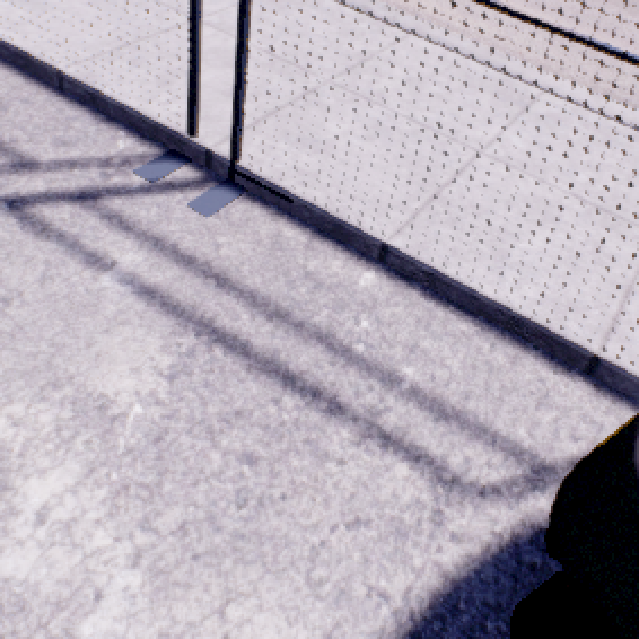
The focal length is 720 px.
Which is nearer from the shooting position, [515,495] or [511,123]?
[515,495]

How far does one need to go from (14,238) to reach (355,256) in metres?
1.75

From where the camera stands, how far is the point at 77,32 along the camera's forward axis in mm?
5089

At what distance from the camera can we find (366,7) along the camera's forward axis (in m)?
6.02

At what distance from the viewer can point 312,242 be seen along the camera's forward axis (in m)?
4.08

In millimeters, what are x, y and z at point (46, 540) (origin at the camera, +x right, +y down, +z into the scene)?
(-944, 754, 2829)

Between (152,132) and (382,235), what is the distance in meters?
1.66

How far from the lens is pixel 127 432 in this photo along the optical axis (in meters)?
3.15

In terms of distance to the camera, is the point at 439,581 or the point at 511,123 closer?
the point at 439,581

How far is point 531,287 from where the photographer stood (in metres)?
3.81

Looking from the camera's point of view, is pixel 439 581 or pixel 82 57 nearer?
pixel 439 581

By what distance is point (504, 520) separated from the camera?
304 cm

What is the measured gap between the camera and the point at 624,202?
14.7 feet

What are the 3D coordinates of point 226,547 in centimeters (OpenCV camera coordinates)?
(-32, 82, 287)

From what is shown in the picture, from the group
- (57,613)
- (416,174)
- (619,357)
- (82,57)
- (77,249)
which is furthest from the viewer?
(82,57)

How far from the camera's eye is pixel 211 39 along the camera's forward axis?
17.3 ft

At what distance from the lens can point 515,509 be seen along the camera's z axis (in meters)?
3.08

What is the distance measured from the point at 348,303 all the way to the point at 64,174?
182 cm

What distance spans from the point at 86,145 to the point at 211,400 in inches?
80.1

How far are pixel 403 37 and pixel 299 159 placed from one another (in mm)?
2134

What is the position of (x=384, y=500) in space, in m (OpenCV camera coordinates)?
(0.28, 0.71, 3.05)

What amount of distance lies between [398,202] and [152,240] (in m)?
1.39

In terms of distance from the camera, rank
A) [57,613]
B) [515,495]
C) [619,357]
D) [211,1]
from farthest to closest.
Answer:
1. [211,1]
2. [619,357]
3. [515,495]
4. [57,613]
